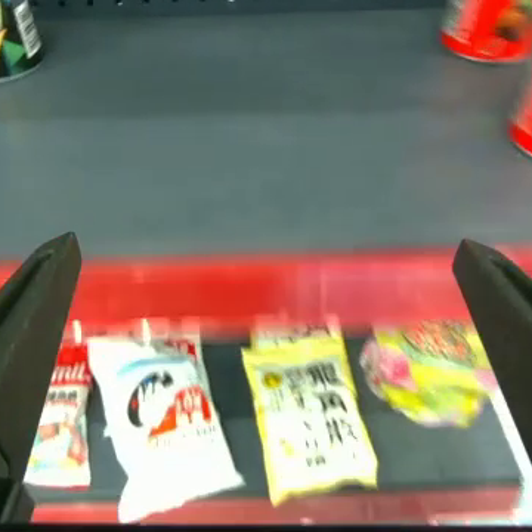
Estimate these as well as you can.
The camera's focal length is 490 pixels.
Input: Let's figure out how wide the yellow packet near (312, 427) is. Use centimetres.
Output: about 11.5 centimetres
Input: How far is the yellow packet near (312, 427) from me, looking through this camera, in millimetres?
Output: about 548 millimetres
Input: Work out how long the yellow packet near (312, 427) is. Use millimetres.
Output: about 177 millimetres
